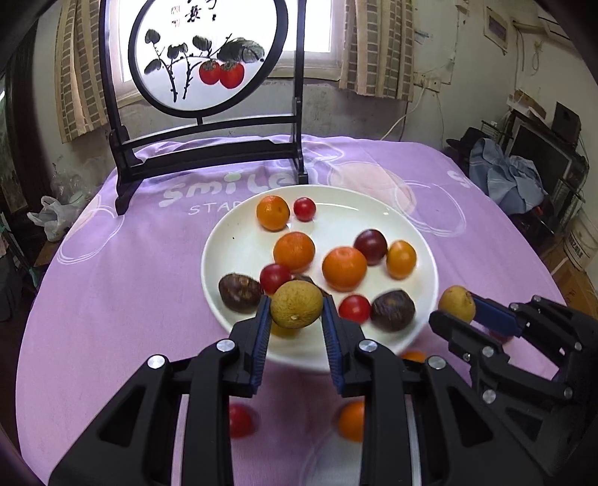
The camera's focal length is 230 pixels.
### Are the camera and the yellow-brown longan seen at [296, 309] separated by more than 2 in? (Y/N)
Y

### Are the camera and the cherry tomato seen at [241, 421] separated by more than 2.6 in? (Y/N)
Y

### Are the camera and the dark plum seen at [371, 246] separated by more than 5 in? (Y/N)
Y

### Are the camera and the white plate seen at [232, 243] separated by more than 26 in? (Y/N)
N

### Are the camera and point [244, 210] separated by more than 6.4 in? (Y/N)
Y

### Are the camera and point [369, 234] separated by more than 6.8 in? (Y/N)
Y

